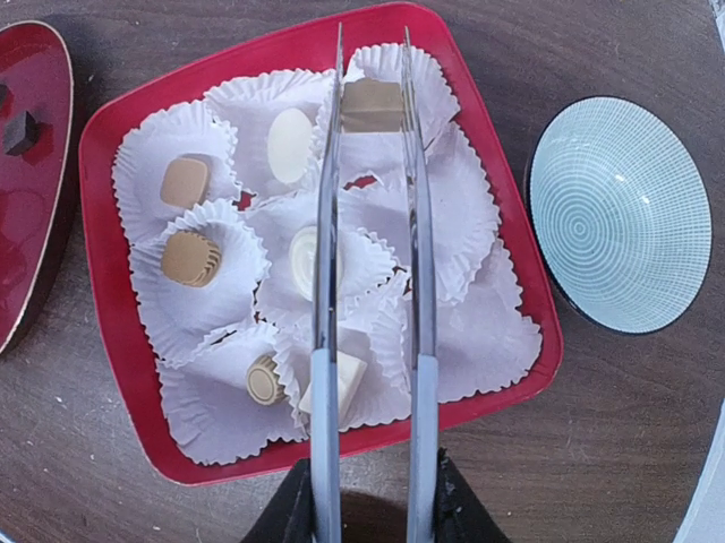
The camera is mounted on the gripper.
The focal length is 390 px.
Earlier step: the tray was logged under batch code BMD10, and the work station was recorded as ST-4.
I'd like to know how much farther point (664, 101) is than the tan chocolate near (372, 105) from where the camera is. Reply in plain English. My estimate is 7 centimetres.
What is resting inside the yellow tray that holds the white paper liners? The tray is red; it holds chocolates.
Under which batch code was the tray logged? BMD10
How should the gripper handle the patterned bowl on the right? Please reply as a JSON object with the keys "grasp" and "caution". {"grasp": "Hold the bowl gently by its rim", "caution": "Avoid squeezing hard or striking the rim, as it may be breakable"}
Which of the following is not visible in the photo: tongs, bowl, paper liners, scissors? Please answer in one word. Scissors
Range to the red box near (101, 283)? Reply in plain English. 14 centimetres or so.
